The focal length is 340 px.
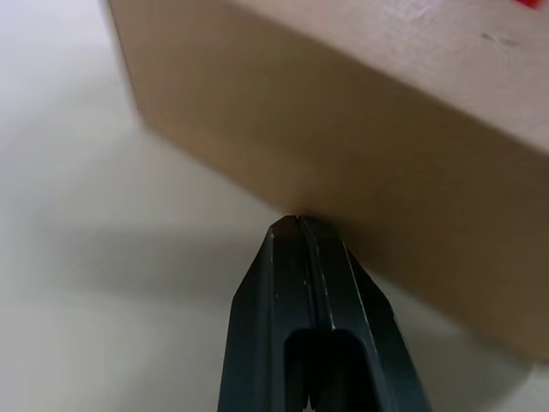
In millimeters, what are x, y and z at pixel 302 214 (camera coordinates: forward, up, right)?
(94, -2, 8)

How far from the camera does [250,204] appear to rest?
0.107 m

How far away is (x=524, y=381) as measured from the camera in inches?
3.56

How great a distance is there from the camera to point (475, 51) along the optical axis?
0.060 meters

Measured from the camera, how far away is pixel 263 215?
0.105 m

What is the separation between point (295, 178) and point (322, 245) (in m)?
0.021

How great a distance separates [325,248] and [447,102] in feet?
0.113

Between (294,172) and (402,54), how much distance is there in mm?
35

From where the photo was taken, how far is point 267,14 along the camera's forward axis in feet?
0.191

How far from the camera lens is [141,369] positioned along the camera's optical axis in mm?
84

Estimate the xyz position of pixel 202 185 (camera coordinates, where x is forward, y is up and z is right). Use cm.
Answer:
(11.2, 0.7, -2.4)

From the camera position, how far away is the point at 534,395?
0.089 m

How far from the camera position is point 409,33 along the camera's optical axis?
6.0 centimetres

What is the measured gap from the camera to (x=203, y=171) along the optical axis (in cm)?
11.5

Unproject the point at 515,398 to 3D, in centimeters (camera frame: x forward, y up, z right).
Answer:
(8.8, -5.1, 6.4)
